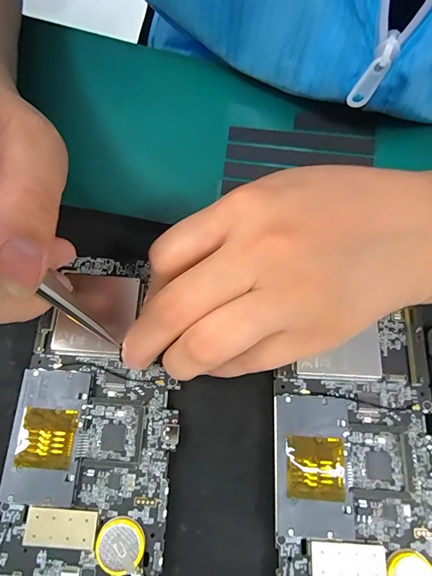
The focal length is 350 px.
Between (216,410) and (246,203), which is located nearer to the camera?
(246,203)

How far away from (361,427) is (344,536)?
45mm

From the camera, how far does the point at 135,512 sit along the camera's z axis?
0.491 ft

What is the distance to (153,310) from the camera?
0.137m

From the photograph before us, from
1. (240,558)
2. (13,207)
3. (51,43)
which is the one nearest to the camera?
(13,207)

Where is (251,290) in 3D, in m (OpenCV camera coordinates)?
(0.013, 0.001, 0.130)

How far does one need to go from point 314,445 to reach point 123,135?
0.210 meters

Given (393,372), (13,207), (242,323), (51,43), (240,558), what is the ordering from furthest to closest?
(51,43)
(393,372)
(240,558)
(242,323)
(13,207)

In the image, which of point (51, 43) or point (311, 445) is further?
point (51, 43)

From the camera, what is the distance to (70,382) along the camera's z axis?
0.164m

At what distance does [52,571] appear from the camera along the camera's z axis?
140mm

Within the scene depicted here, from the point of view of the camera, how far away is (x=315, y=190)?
0.461ft

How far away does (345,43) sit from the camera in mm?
185

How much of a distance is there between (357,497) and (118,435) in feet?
0.360

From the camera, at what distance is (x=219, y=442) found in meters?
0.166

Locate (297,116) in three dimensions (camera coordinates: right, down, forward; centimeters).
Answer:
(5.2, -11.0, 23.4)

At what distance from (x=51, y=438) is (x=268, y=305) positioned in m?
0.116

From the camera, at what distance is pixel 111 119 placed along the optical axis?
0.757 feet

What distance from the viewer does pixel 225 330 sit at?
0.129 m

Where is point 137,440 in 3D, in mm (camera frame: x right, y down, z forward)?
(-36, 71, 159)

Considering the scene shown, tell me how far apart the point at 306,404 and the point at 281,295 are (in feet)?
0.208

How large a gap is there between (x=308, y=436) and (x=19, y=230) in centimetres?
14.1

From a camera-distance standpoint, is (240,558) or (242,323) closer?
(242,323)
